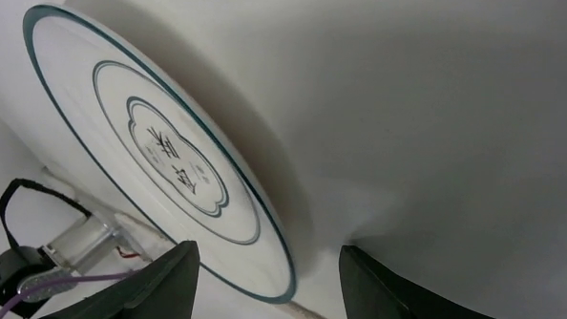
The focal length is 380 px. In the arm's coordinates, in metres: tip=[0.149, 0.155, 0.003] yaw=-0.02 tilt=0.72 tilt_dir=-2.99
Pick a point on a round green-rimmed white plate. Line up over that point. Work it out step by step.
Round green-rimmed white plate: pixel (147, 135)
Spot straight below the gripper: (298, 219)
Offset right in the picture ≈ -0.092 m
Offset up in the picture ≈ -0.005 m, ignoring height (the point only appears above the landing spot because of the viewpoint)
Picture right, in the arm's axes = (cos(yaw), sin(yaw)) = (cos(-0.02), sin(-0.02)) = (1.000, -0.020)
Picture up, in the arm's axes = (-sin(yaw), cos(yaw)) = (0.020, 1.000)
Move = offset right · picture right + offset up · picture up = -0.092 · (1.000, -0.020) + (-0.005) · (0.020, 1.000) = (-0.092, -0.003) m
Goal = tip + move = (0.149, 0.155) + (-0.092, -0.003) = (0.057, 0.152) m
Length of the move = √((-0.092)² + (-0.003)²) = 0.092 m
Lined up already (within 0.02 m)? 0.092 ≥ 0.02, so no
